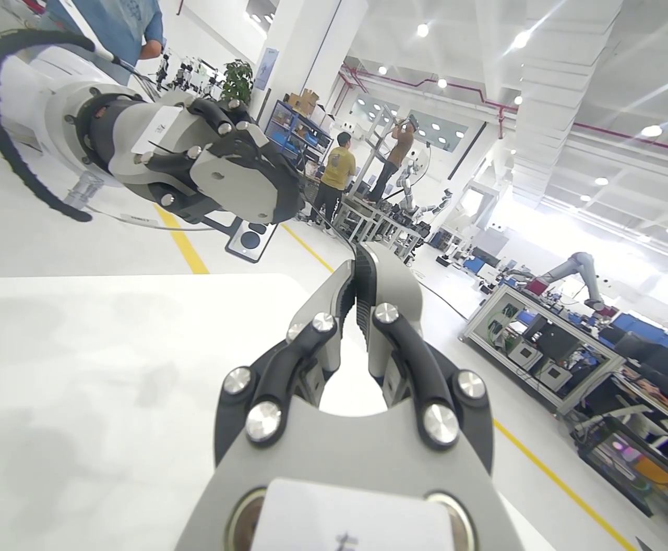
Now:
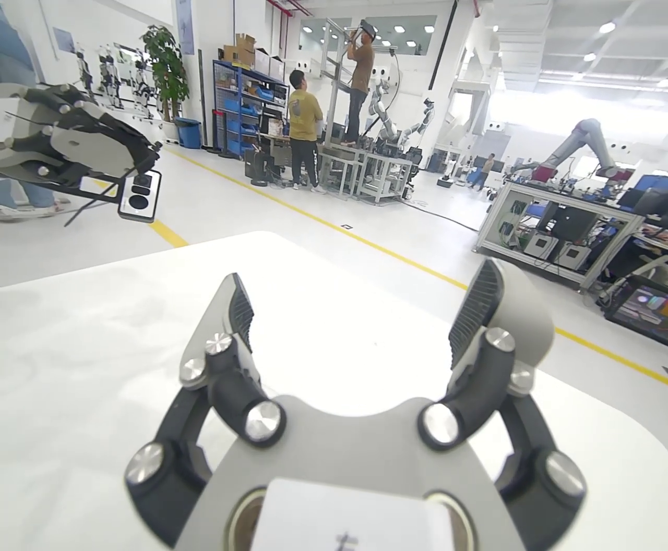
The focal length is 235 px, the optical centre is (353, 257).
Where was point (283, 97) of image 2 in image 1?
[324, 146]
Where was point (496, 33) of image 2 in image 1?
[513, 155]
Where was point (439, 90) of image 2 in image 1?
[456, 182]
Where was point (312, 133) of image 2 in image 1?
[341, 184]
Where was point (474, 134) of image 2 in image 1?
[477, 227]
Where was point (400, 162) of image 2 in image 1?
[410, 232]
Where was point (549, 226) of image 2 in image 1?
[534, 337]
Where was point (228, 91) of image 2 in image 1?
[281, 126]
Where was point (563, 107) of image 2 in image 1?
[559, 232]
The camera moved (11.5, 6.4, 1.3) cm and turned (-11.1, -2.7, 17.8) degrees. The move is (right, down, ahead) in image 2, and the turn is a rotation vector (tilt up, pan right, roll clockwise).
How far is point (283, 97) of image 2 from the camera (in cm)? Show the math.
In image 1: (324, 146)
Lens distortion: small
Without the rotation = (324, 146) rotated by (11.1, 2.7, -17.8) degrees = (289, 101)
Shift in x = 289 - 283 = 6 px, too small to triangulate
Depth ≈ 474.9 cm
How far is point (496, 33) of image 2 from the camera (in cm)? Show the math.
In image 1: (513, 155)
Lens distortion: small
Without the rotation = (513, 155) rotated by (11.1, 2.7, -17.8) degrees = (500, 34)
Shift in x = 500 - 496 = 4 px, too small to triangulate
Depth ≈ 486.5 cm
